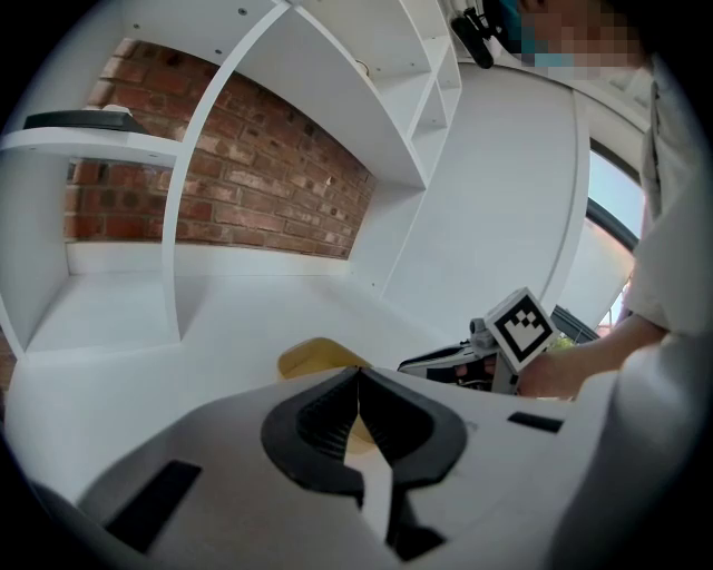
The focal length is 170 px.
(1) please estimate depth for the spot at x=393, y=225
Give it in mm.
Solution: Approximately 705 millimetres.
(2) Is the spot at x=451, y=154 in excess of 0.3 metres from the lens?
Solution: Yes.
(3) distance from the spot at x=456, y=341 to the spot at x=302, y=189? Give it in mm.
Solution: Straight line: 833 millimetres.
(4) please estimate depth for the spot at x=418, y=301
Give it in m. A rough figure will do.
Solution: The depth is 0.68 metres.
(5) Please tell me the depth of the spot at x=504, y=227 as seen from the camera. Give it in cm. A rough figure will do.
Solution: 49 centimetres or so.
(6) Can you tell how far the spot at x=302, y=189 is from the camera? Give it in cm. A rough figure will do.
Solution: Maybe 55 centimetres.
